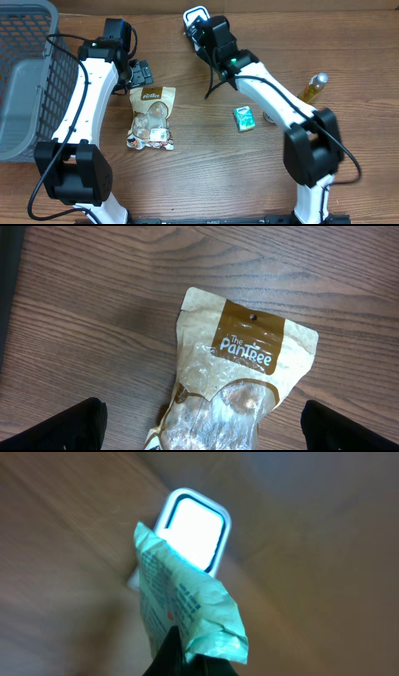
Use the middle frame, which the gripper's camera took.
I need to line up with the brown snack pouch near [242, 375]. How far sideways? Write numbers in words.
right four centimetres
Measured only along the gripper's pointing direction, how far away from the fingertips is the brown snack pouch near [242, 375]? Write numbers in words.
ten centimetres
